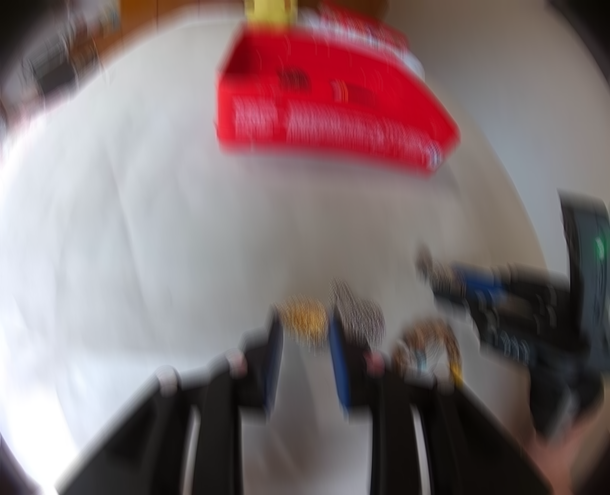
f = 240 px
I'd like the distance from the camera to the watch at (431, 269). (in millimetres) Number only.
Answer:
186
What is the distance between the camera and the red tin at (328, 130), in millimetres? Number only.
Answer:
181
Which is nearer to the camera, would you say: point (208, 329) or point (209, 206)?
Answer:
point (208, 329)
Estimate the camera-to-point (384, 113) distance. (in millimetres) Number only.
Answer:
165
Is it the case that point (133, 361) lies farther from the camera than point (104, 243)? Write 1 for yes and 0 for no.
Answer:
0
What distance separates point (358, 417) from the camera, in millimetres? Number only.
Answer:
128
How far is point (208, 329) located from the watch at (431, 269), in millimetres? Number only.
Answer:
183
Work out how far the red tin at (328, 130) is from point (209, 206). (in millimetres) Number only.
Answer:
119
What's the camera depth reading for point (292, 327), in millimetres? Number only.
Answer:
124
